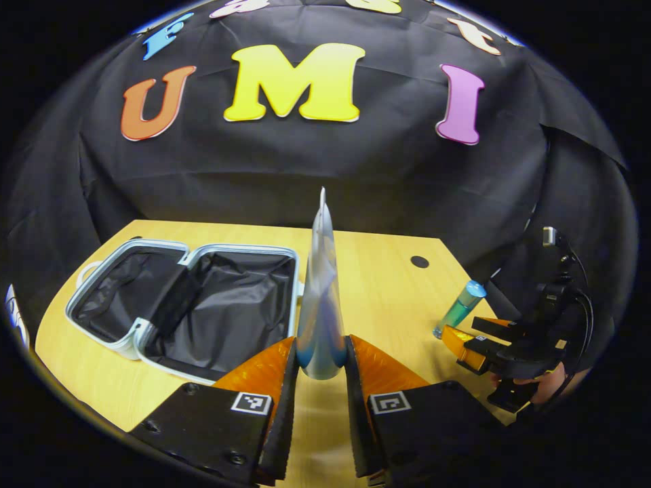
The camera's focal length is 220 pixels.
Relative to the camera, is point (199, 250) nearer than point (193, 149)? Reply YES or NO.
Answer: YES
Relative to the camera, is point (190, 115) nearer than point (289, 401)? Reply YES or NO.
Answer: NO
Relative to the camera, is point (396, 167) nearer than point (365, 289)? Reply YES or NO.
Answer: NO
